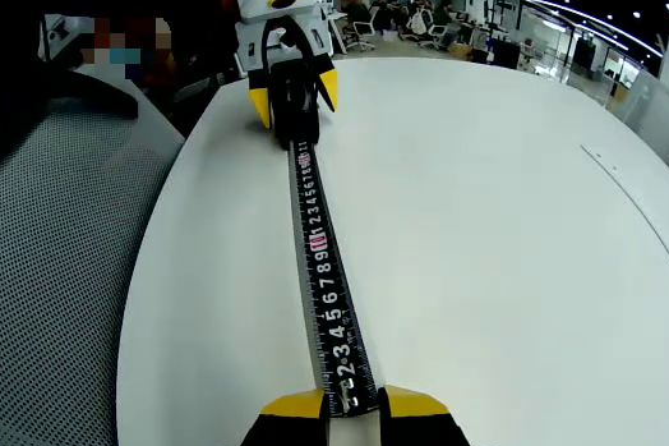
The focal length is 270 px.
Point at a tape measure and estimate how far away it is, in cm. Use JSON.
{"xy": [335, 339], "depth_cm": 12.9}
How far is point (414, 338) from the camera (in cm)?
14.1
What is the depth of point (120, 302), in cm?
18.2
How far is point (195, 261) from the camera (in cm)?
18.0
